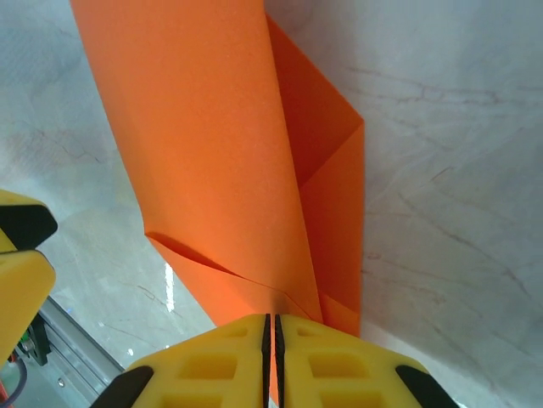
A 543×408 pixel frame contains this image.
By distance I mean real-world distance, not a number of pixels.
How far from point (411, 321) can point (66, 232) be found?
0.659 feet

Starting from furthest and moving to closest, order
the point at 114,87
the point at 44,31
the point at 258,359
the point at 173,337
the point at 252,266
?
the point at 173,337, the point at 44,31, the point at 114,87, the point at 252,266, the point at 258,359

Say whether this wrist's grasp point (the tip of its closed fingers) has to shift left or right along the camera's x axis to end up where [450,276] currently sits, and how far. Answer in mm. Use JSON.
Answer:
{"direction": "right", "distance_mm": 42}

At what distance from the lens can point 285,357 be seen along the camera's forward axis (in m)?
0.07

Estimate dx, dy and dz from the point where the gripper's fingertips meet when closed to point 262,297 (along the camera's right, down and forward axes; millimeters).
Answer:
(-3, -8, 4)

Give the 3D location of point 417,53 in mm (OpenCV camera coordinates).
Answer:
(30, -31, 67)

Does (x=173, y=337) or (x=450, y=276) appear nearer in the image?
(x=450, y=276)

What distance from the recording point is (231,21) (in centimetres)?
6.9

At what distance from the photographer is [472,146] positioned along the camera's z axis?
67 millimetres

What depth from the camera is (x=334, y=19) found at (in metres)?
0.07

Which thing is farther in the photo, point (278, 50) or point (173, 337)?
point (173, 337)

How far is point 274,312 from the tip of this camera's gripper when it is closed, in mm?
5

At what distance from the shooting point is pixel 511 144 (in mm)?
63

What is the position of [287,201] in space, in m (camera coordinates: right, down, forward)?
(0.005, -0.001, 0.079)

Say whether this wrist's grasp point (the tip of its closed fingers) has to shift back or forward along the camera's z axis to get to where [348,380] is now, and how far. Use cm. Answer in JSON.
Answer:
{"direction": "back", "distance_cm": 3.5}

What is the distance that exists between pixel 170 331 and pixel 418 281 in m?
0.13

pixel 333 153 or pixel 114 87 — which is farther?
pixel 114 87

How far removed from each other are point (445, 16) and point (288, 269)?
64mm

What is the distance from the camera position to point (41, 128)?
0.18m

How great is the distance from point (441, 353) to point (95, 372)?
28.2cm

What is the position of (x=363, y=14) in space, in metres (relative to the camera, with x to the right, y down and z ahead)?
(0.020, -0.040, 0.070)

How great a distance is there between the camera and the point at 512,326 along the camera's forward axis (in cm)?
7.5

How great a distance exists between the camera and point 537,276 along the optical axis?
0.225ft

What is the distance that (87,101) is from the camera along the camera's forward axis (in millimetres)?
142

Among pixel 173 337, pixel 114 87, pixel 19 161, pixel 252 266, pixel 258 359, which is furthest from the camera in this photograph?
pixel 19 161

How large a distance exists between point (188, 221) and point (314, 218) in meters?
0.05
